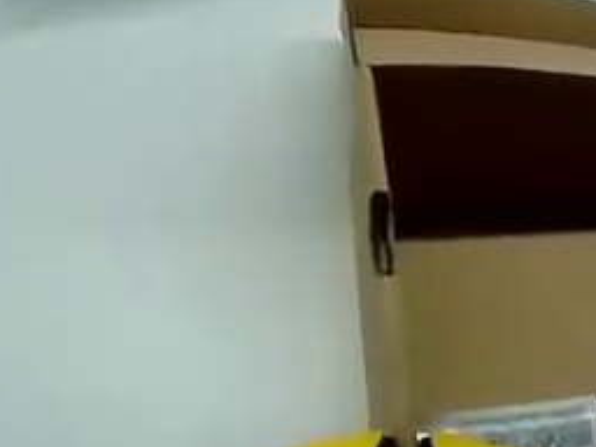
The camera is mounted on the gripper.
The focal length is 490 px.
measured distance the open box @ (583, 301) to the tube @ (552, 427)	83 millimetres.
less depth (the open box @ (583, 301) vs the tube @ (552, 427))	The tube.
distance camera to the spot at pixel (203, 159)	281 millimetres.
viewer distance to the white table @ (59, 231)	259 millimetres.
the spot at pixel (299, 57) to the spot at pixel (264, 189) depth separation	64 millimetres.
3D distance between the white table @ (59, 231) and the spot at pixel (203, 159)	96 millimetres.
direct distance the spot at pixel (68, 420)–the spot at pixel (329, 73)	260 millimetres.
